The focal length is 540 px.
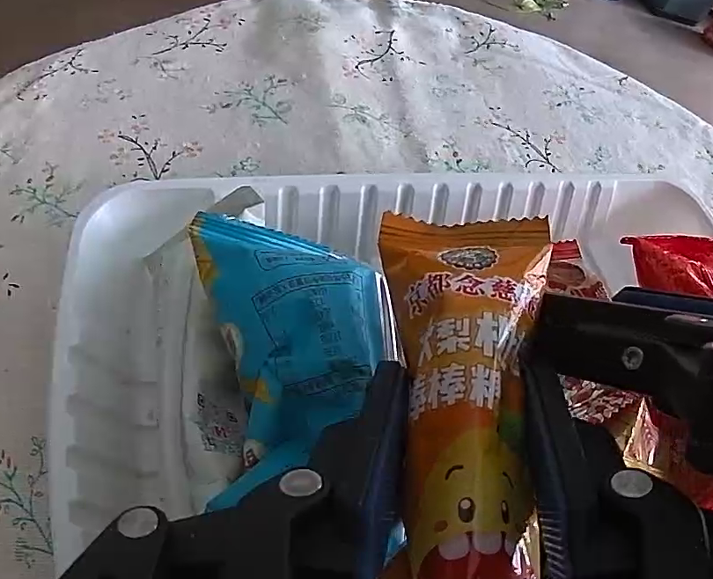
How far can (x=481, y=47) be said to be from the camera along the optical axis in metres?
0.341

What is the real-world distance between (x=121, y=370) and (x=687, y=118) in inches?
15.65

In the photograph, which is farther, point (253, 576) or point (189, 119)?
point (189, 119)

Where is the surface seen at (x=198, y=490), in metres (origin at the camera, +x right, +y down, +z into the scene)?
(-0.039, 0.047, 0.120)

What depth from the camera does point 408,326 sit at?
0.122 metres

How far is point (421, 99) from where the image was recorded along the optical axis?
297mm

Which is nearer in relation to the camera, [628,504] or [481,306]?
[628,504]

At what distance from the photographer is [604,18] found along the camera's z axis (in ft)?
5.135

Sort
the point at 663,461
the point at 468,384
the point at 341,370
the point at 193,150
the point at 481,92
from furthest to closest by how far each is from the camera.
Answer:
the point at 481,92 → the point at 193,150 → the point at 663,461 → the point at 341,370 → the point at 468,384

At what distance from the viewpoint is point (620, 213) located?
241 mm

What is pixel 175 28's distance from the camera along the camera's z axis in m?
0.309

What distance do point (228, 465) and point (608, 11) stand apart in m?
2.026

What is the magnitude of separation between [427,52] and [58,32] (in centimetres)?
123.5

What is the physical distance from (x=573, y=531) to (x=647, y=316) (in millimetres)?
50

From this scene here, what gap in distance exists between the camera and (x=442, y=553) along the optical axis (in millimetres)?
88

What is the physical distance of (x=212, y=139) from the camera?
25.7 centimetres

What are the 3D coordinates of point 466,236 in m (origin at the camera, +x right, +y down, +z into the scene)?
(0.028, -0.014, 0.137)

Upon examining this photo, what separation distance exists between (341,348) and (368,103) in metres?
0.196

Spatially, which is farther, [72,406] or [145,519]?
[72,406]

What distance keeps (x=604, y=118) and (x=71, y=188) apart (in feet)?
1.037

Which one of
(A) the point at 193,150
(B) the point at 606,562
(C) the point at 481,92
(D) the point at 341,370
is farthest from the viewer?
(C) the point at 481,92

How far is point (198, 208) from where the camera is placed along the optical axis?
0.644ft

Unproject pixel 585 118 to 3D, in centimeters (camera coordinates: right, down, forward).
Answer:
(14.3, -10.9, 31.2)
